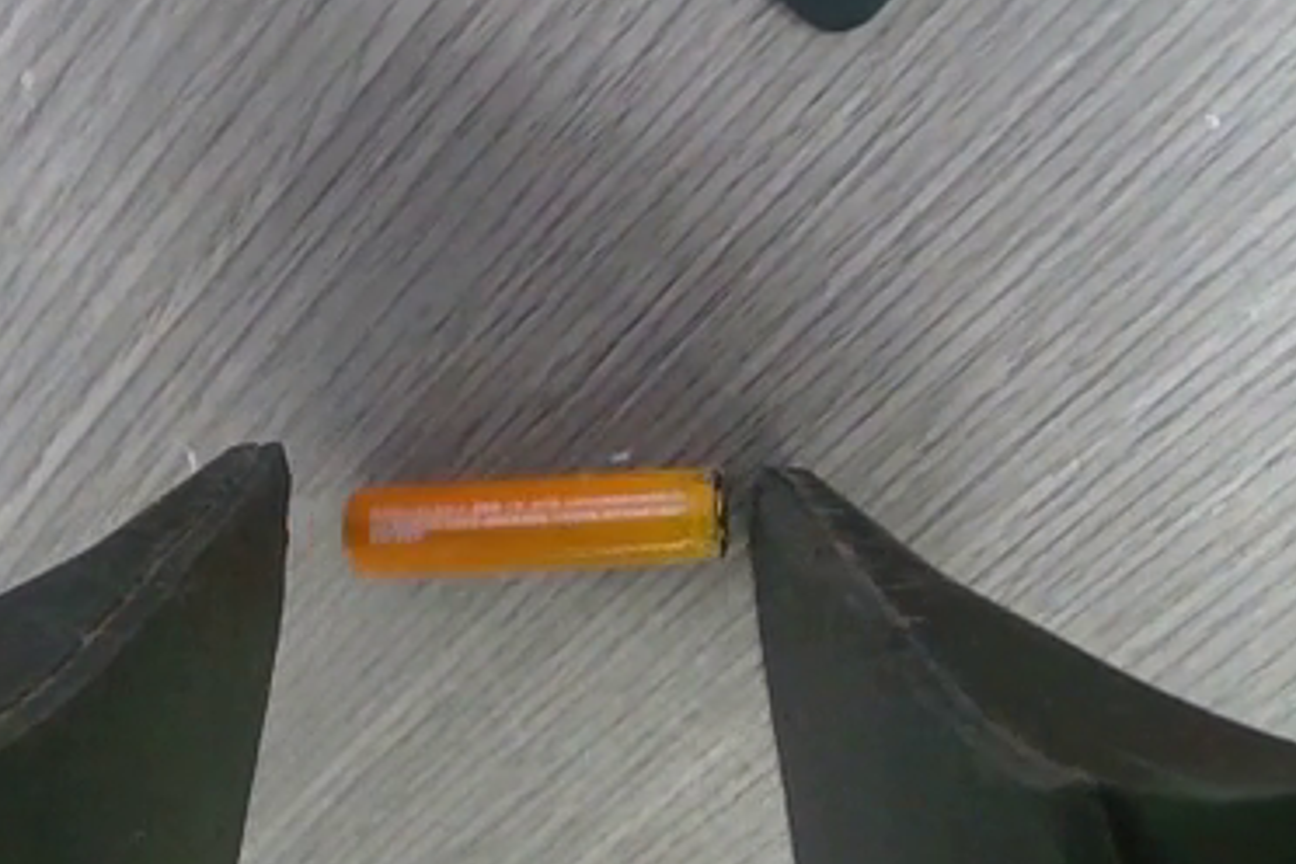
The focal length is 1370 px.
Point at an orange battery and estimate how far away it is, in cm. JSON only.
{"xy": [618, 517], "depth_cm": 14.9}
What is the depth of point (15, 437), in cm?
17.2
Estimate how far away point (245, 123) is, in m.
0.155
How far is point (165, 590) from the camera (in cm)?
10.5
